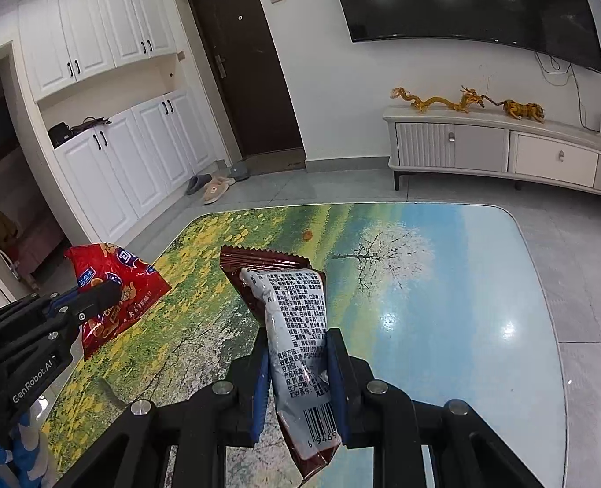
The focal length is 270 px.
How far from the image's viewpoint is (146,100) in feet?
6.37

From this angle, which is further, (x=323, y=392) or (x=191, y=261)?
(x=191, y=261)

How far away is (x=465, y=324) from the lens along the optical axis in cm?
20.7

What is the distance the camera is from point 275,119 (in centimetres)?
230.5

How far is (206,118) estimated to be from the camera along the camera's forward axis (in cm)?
229.6

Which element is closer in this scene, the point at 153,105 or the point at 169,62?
the point at 153,105

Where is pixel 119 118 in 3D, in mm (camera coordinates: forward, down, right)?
(1529, -975, -1333)

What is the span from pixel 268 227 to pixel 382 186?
1172 millimetres

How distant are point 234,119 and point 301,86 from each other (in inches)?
48.08

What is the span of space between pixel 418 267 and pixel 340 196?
1219 millimetres

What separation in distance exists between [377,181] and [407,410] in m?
1.56

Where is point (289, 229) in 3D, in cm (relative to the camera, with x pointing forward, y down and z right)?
(40.8, -2.2, -1.7)

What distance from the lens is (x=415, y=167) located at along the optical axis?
124.8cm

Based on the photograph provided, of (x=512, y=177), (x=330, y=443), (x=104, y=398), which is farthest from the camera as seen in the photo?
(x=512, y=177)

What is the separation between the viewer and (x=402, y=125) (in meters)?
1.14

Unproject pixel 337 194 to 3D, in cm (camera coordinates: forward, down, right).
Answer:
(148.2, -27.5, 20.2)

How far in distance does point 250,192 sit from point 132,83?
1586 mm

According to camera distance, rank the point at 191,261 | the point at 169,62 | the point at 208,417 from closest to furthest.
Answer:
the point at 208,417 < the point at 191,261 < the point at 169,62

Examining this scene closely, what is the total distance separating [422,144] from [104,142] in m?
2.00

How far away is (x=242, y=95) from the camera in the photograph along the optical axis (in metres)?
2.26

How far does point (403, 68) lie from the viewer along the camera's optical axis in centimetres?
117.1

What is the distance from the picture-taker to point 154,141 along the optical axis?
1880 millimetres

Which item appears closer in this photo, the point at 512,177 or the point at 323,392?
the point at 323,392
